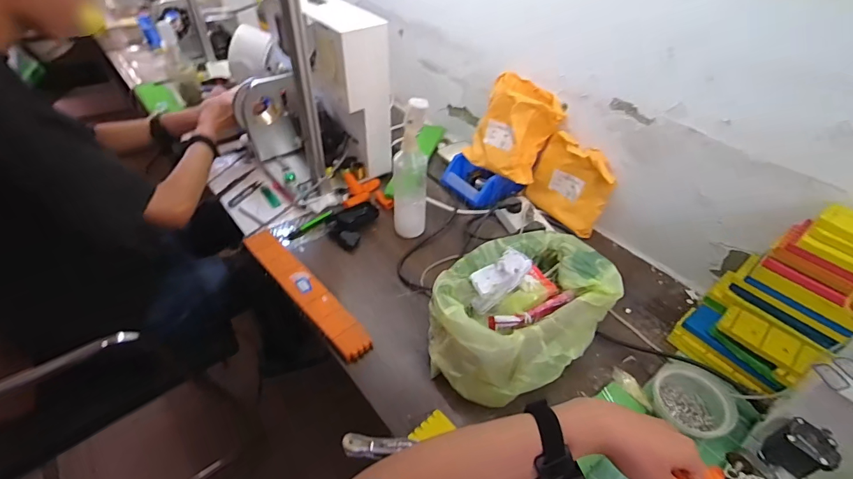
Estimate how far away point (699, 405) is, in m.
0.542
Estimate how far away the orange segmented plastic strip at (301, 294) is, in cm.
72.4
